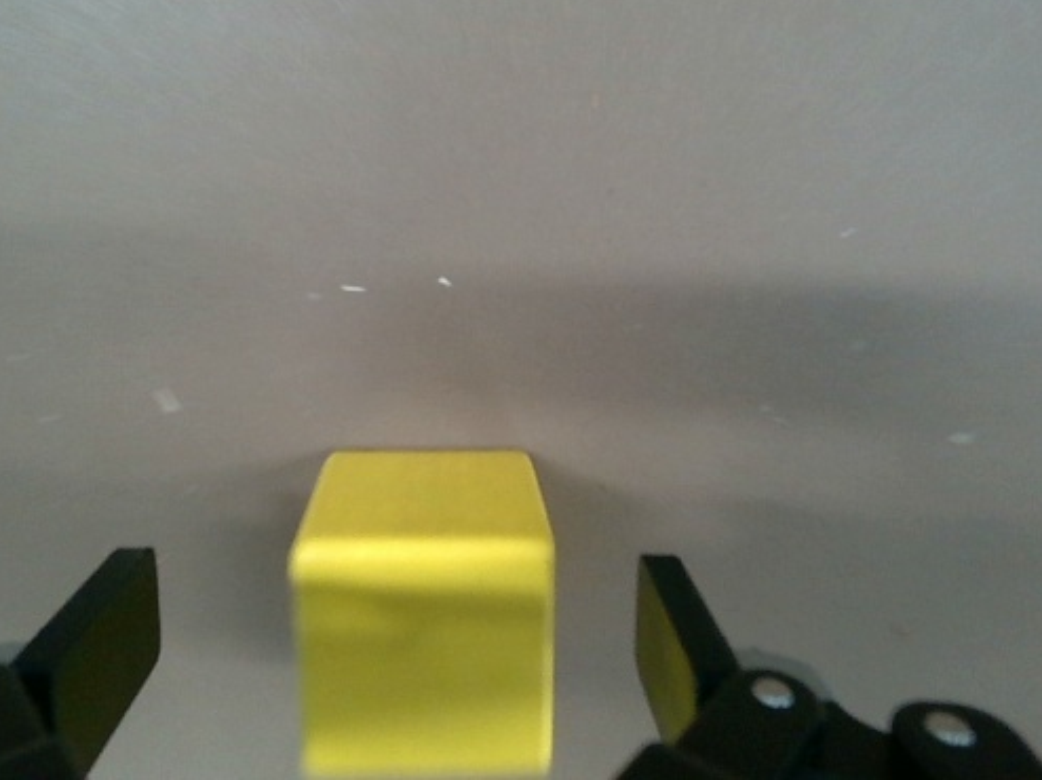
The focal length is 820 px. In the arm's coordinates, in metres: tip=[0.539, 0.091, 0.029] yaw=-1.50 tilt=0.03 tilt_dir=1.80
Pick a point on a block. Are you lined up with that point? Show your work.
Block: pixel (422, 612)
Spot straight below the gripper: (405, 574)
Error right in the picture ≈ 0.005 m
Error up in the picture ≈ 0.004 m
Picture right, in the arm's axes = (cos(yaw), sin(yaw)) = (cos(-1.50), sin(-1.50)) = (0.071, -0.997)
Picture up, in the arm's axes = (-sin(yaw), cos(yaw)) = (0.997, 0.071)
Move = error right · picture right + error up · picture up = 0.005 · (0.071, -0.997) + 0.004 · (0.997, 0.071) = (0.004, -0.005) m
Target = tip + move = (0.539, 0.091) + (0.004, -0.005) = (0.543, 0.086) m
Distance to move = √(0.004² + (-0.005)²) = 0.006 m
Lined up (within 0.02 m)? 0.006 < 0.02, so yes
